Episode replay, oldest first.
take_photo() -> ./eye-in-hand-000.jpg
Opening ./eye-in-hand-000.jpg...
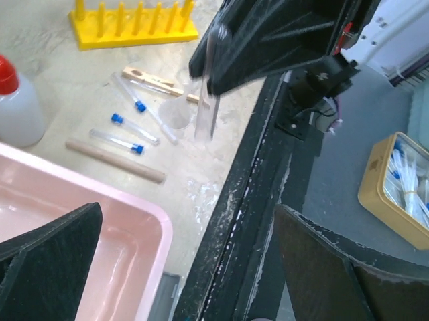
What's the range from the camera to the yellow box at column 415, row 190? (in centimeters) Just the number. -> 63.3
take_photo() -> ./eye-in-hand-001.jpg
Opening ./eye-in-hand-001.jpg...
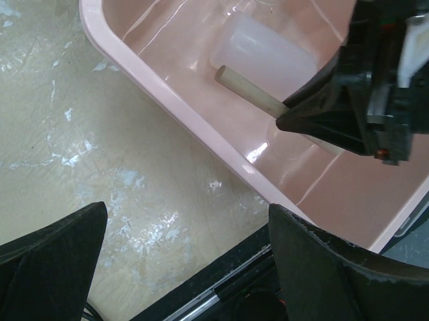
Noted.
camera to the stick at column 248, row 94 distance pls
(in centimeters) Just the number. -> 24.1
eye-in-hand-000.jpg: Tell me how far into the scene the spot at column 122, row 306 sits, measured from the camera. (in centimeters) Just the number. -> 32.0
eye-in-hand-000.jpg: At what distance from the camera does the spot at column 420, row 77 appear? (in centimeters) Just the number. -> 80.5
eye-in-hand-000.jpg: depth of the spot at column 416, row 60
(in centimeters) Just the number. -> 77.2
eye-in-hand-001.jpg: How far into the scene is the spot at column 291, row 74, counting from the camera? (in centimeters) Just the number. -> 30.3
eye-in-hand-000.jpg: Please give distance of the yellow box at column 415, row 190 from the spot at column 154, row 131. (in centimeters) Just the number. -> 56.3
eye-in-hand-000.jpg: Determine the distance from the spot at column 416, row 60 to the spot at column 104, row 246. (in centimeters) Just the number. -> 86.6
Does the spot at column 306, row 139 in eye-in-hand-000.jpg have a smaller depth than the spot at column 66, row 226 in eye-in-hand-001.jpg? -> no
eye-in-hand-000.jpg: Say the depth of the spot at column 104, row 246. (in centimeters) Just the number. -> 38.2
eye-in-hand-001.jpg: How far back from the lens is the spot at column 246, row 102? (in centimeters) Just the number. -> 34.1
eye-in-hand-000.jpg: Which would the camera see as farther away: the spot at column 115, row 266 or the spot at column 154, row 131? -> spot at column 154, row 131
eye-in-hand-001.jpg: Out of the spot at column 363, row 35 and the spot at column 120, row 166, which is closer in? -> spot at column 363, row 35
